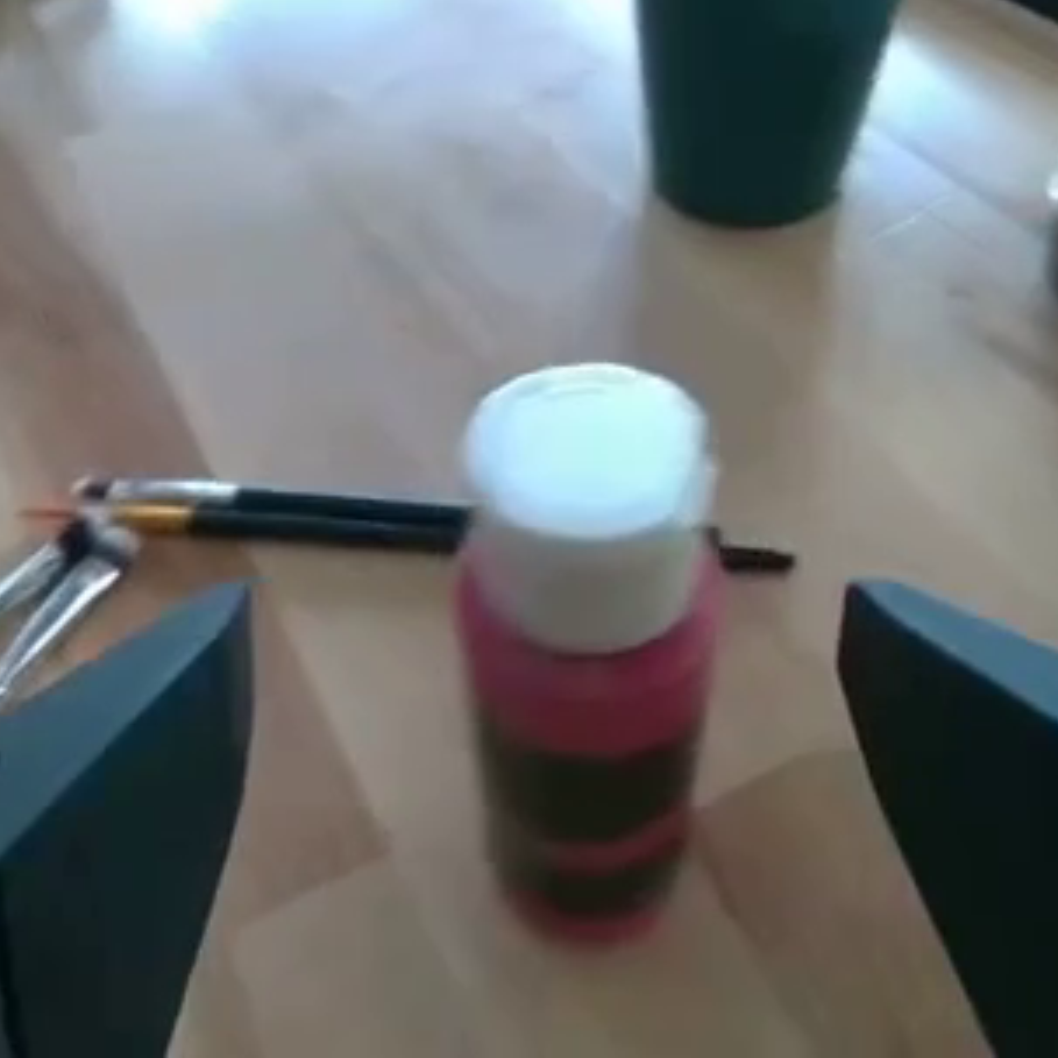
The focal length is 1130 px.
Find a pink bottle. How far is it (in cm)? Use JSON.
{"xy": [591, 570], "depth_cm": 11.8}
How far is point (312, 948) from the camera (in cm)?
18.4
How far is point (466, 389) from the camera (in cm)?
27.6
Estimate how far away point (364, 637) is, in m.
0.23
